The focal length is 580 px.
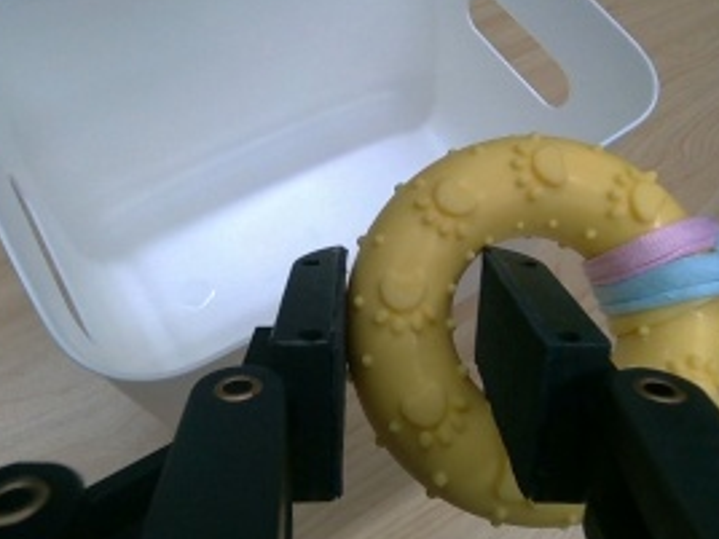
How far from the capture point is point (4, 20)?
0.23 metres

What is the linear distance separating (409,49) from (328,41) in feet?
0.18

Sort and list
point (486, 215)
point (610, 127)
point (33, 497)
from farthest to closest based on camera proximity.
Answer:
point (610, 127), point (486, 215), point (33, 497)

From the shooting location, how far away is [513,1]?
0.984ft

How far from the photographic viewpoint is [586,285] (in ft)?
1.20

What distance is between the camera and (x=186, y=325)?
1.073 feet

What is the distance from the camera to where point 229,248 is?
0.35 metres

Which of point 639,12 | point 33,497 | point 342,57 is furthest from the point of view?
point 639,12

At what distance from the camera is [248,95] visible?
352 mm

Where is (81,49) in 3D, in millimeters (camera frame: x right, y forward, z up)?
(-128, 265, 101)

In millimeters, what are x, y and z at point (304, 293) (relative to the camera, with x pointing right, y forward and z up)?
(-9, 92, -4)

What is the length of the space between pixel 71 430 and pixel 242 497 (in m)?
0.29

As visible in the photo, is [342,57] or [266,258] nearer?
[266,258]

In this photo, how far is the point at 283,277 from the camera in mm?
345

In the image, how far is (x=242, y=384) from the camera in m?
0.07

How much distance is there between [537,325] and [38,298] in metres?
0.16

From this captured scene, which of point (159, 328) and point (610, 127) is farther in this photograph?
point (159, 328)

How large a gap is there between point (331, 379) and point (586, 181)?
2.15 inches

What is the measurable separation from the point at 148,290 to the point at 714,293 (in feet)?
0.98

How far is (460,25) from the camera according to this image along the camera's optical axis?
13.46 inches

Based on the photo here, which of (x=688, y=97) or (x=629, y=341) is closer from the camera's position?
(x=629, y=341)

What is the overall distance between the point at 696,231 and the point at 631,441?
0.05 meters

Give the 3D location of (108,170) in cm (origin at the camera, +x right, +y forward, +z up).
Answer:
(-14.4, 33.1, 5.7)
